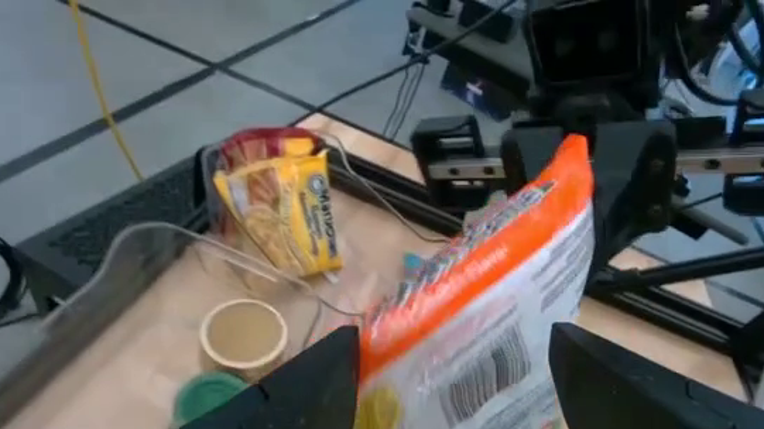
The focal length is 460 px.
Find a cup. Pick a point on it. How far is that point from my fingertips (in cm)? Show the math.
Where the fingertips would meet: at (451, 338), depth ≈ 11.0 cm
Cup: at (243, 332), depth ≈ 31.9 cm
Forward = object depth − fingertip depth = 31.9 − 11.0 = 20.9 cm
Right of the fingertips ≈ -12.6 cm
Down from the fingertips ≈ 3.3 cm
Total distance = √(forward² + right² + down²) = √(20.9² + (-12.6)² + 3.3²) = 24.6 cm
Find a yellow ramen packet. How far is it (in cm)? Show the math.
Location: (274, 191)
Edge pixels: (268, 160), (285, 270)
Size in pixels = √((285 − 268)² + (270 − 160)²) = 111 px
Physical size ≈ 11.2 cm
Depth = focal length × physical size / size in pixels = 460 × 11.2 / 111 = 46.4 cm
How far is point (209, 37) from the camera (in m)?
2.644
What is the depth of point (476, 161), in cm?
24.5
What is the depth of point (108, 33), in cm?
233.5
